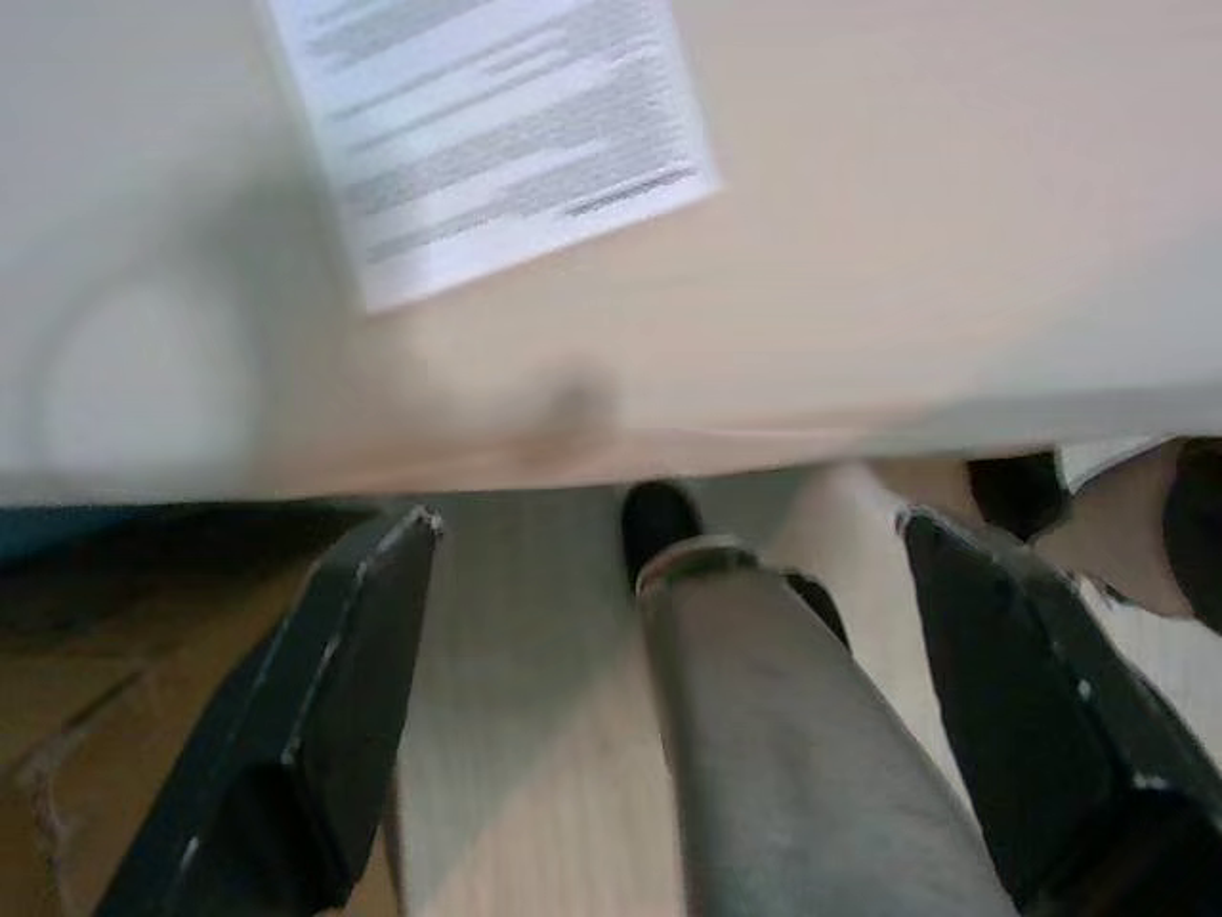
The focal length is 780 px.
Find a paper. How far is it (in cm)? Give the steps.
Location: (493, 134)
Endpoints: (319, 157), (677, 41)
Apparent size = sqrt((677 - 319)**2 + (157 - 41)**2) = 376 px
True size ~ 10.8 cm
Depth = focal length * true size / apparent size = 780 * 10.8 / 376 = 22.4 cm
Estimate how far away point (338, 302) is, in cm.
23.1
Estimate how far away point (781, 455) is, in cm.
22.5
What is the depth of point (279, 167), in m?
0.229
